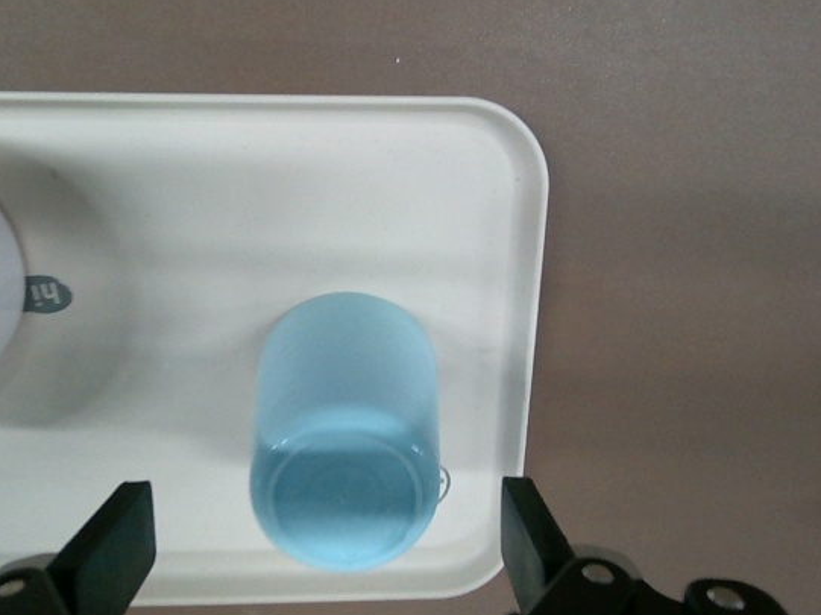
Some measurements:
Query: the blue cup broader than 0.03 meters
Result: yep
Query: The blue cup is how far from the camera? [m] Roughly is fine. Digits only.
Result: 0.16
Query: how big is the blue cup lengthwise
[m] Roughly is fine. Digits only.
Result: 0.10
